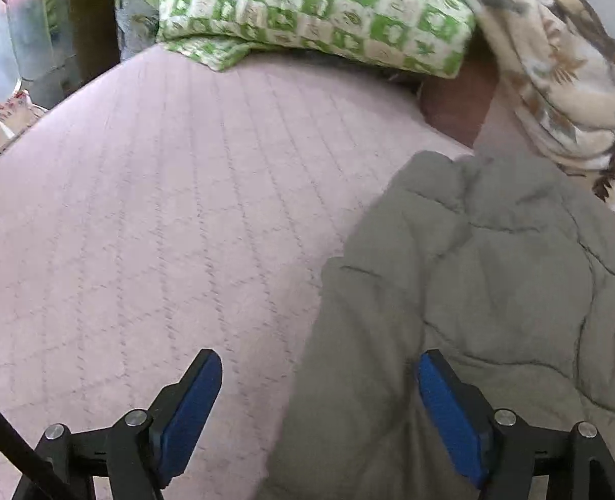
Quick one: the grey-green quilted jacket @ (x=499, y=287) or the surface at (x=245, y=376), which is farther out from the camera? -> The surface at (x=245, y=376)
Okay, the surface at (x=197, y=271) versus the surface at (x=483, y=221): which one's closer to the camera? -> The surface at (x=483, y=221)
